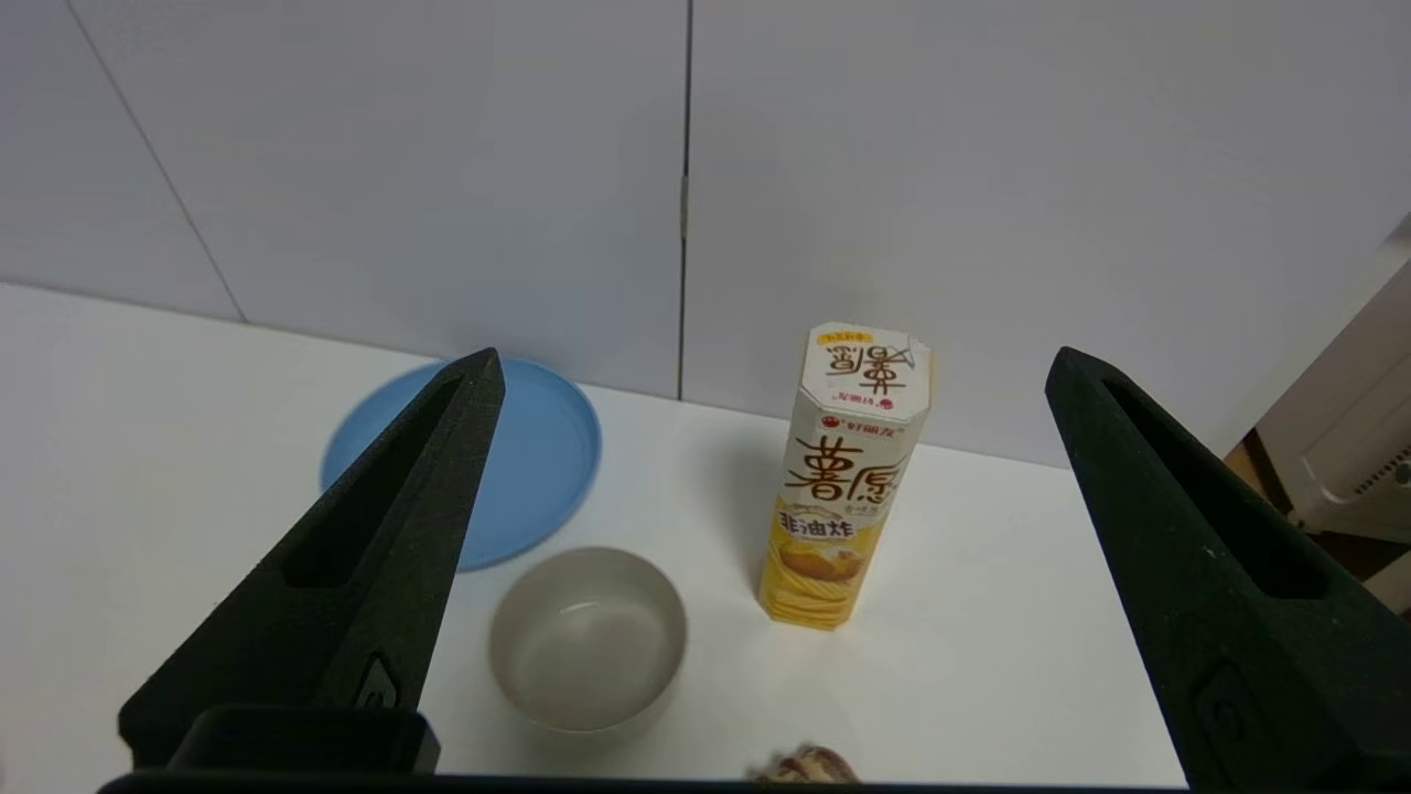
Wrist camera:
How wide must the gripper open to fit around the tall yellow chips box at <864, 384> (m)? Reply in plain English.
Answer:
The true width of the tall yellow chips box at <864, 384> is 0.056 meters.
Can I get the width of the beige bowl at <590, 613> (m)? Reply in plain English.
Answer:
To grasp the beige bowl at <590, 613>, the gripper must open about 0.115 meters.
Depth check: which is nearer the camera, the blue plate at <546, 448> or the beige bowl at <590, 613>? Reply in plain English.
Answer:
The blue plate at <546, 448> and the beige bowl at <590, 613> differ in depth, and the closer of them is the beige bowl.
